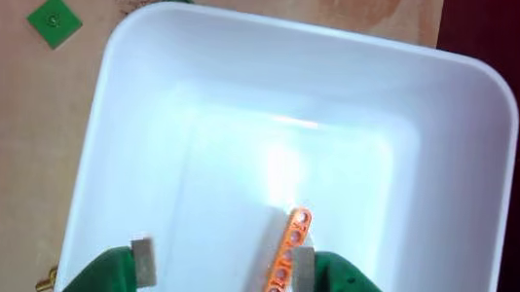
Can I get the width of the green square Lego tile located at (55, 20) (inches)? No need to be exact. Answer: about 1 inch
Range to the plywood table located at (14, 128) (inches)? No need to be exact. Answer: about 10 inches
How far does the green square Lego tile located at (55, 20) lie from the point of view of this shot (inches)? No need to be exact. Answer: about 10 inches
